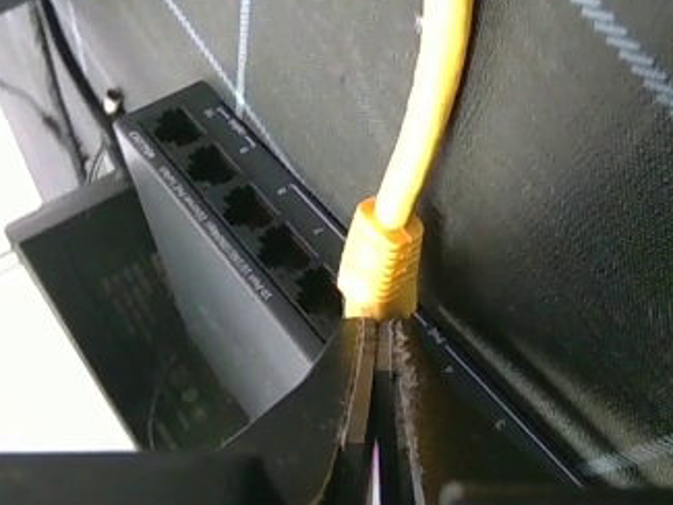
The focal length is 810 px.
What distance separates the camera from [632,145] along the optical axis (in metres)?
0.089

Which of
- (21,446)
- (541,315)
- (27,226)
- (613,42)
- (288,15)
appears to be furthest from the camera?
(21,446)

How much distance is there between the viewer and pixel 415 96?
0.113 meters

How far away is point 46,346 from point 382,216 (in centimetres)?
99.4

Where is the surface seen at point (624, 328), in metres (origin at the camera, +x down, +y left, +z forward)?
(0.010, -0.039, 0.108)

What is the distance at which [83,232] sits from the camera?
25.7 cm

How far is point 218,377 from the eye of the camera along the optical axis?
27.4 cm

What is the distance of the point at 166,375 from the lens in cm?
27.6

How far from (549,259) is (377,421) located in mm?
36

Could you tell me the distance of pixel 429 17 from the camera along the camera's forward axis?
0.102 metres

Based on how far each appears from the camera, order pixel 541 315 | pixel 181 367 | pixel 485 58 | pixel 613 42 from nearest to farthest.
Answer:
pixel 613 42 → pixel 485 58 → pixel 541 315 → pixel 181 367

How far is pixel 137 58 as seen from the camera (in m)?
0.253

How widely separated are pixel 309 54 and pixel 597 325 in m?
0.072

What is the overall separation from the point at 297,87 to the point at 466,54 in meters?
0.059

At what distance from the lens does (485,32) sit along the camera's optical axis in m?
0.101

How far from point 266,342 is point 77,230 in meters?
0.105

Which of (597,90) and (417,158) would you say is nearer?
(597,90)

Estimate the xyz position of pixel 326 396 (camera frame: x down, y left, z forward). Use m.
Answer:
(0.018, 0.001, 0.100)

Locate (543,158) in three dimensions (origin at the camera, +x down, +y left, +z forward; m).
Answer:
(-0.012, -0.027, 0.105)

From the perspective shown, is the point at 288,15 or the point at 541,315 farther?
the point at 288,15

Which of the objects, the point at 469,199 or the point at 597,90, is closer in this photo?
the point at 597,90

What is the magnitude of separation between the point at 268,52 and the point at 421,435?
0.328 ft

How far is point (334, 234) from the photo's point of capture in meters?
0.168
